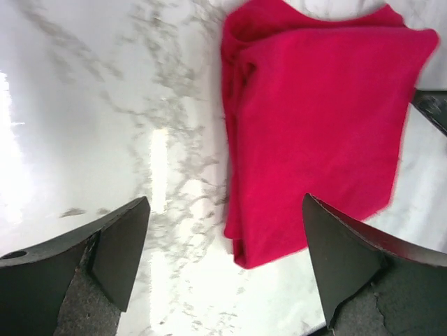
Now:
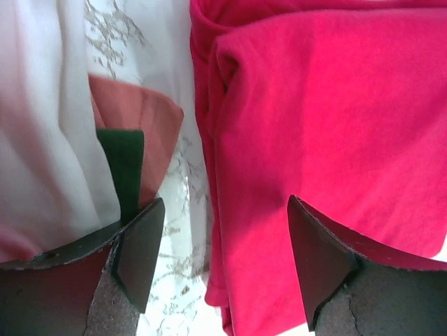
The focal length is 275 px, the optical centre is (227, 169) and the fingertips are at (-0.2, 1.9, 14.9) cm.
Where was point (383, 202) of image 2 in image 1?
[345, 162]
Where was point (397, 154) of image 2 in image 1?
[354, 128]
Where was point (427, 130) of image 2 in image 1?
[376, 112]
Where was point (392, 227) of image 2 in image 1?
[352, 182]
